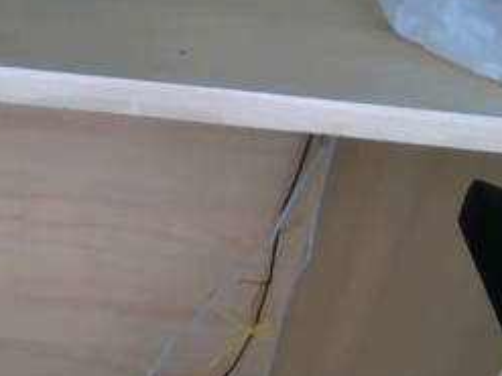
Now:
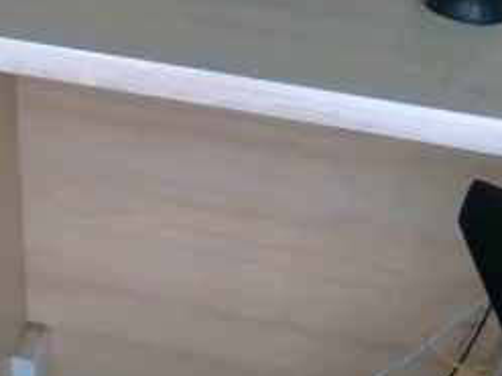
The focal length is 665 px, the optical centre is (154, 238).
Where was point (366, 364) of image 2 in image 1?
[175, 333]
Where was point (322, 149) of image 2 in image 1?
[83, 122]
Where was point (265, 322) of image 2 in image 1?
[69, 300]
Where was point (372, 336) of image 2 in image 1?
[174, 305]
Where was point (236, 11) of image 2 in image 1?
out of view
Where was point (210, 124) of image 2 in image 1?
out of view
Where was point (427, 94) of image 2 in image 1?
out of view
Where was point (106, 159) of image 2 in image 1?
out of view
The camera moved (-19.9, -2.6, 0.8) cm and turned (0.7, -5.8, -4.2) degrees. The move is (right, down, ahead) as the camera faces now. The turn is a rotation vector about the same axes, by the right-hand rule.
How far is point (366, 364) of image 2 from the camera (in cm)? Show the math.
Same point in image 1: (175, 333)
Lens distortion: small
Corrected for the turn = (175, 333) rotated by (-0.7, 5.8, 4.2) degrees = (235, 346)
Disparity in x = 235 − 366 = -131 px
Pixels from centre = 235 − 154 = 81 px
Depth = (focal length × move right − pixels from centre × move ahead) / disparity = (665 × (-19.9) − 81 × 0.8) / (-131) = (-13233.5 − 64.8) / (-131) = -13298.3 / (-131) = 101.5 cm
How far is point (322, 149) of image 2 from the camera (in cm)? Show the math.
Same point in image 1: (83, 122)
Lens distortion: small
Corrected for the turn = (83, 122) rotated by (-0.7, 5.8, 4.2) degrees = (159, 129)
Disparity in x = 159 − 322 = -163 px
Pixels from centre = 159 − 154 = 5 px
Depth = (focal length × move right − pixels from centre × move ahead) / disparity = (665 × (-19.9) − 5 × 0.8) / (-163) = (-13233.5 − 4) / (-163) = -13237.5 / (-163) = 81.2 cm
